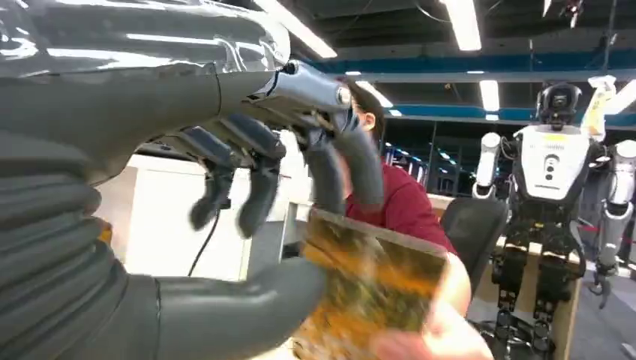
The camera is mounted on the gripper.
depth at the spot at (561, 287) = 161 cm
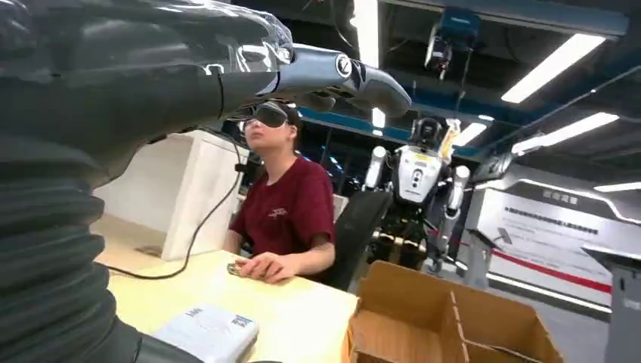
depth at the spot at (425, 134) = 220 cm
